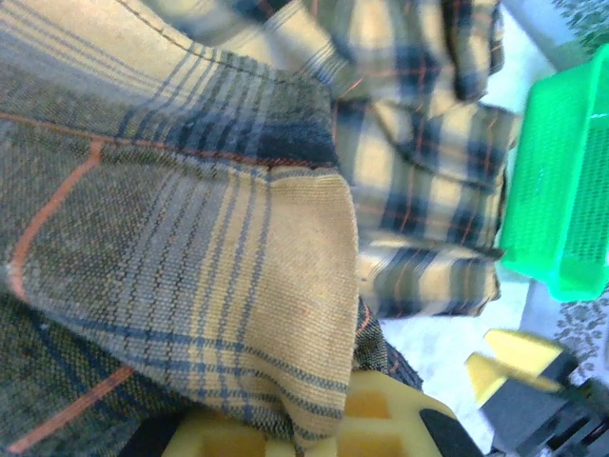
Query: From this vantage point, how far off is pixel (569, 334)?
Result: 69.4 cm.
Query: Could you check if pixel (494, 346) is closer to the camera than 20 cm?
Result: No.
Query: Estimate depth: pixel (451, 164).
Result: 47.6 cm.
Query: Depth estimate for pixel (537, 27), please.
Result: 57.1 cm.
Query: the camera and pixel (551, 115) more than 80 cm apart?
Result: No.
